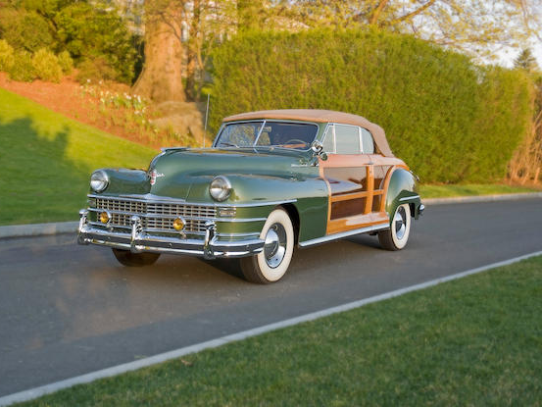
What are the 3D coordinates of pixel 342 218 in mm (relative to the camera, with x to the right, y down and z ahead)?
(903, 186, 7900)

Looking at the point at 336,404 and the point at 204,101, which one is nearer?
the point at 336,404

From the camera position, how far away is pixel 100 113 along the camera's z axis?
24118 millimetres

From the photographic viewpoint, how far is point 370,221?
8565mm

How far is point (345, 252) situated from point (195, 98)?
2285 centimetres

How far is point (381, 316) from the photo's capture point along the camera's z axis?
17.2 feet

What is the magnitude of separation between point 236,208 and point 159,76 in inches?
874

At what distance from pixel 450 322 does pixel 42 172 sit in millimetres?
12146

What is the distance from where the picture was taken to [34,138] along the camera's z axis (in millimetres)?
18562

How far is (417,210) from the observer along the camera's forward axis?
9934 millimetres

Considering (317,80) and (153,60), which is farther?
(153,60)

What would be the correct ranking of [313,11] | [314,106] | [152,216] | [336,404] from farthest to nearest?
[313,11] > [314,106] > [152,216] > [336,404]

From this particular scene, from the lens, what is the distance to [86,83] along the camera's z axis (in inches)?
1008

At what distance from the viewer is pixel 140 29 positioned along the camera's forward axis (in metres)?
33.7

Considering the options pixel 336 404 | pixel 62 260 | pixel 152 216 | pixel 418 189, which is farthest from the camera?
pixel 418 189

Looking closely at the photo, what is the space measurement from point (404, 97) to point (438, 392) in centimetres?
1737

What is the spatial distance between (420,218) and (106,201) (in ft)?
28.0

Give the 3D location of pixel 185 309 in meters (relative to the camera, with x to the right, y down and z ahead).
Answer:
(-0.78, 0.97, 5.69)

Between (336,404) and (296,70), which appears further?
(296,70)

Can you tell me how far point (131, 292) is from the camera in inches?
244

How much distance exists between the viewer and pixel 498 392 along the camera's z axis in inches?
143

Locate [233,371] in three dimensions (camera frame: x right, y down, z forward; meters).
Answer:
(-0.23, 1.05, 3.91)

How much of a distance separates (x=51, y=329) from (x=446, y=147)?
18526 mm
